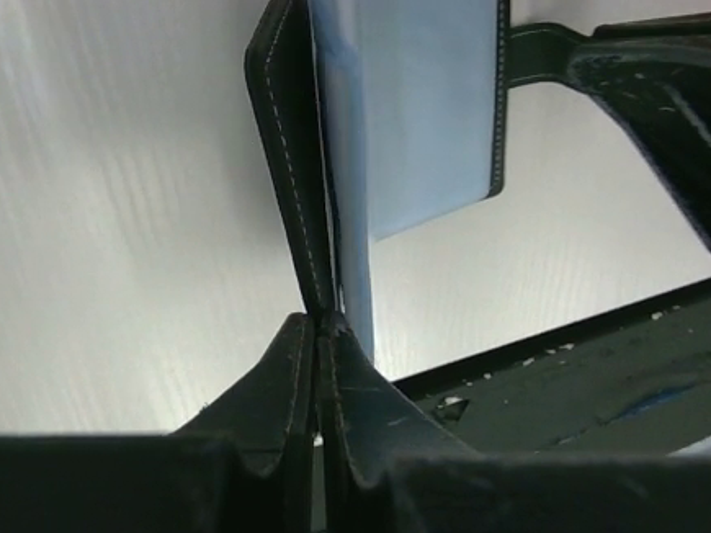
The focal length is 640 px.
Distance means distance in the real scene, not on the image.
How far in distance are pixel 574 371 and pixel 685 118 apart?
0.172 metres

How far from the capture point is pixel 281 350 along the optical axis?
0.378 feet

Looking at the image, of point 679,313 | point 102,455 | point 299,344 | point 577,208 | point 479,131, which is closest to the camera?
point 102,455

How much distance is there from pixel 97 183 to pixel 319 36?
0.081 meters

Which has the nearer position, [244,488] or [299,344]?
[244,488]

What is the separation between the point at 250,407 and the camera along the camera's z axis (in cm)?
8.8

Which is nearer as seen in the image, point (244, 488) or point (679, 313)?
point (244, 488)

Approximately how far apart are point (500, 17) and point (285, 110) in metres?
0.118

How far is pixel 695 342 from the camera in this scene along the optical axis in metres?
0.358

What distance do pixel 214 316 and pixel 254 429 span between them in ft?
0.508

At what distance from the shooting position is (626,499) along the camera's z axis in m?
0.033

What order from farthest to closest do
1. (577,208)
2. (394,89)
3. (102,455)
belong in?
1. (577,208)
2. (394,89)
3. (102,455)

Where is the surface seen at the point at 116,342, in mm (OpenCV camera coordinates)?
(-84, 27, 220)

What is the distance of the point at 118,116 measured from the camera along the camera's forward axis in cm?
18.3

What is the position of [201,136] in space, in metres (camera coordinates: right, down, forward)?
(-0.048, -0.040, 0.194)

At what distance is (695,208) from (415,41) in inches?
3.81

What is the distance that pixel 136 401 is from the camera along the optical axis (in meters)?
0.235

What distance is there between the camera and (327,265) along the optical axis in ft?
0.475

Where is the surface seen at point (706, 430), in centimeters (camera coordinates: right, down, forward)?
(21.5, 10.1, 40.6)

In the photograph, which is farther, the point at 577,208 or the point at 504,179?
the point at 577,208

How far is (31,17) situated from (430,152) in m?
0.129

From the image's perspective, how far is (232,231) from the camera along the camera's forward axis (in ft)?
0.701

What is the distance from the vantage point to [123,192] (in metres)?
0.194
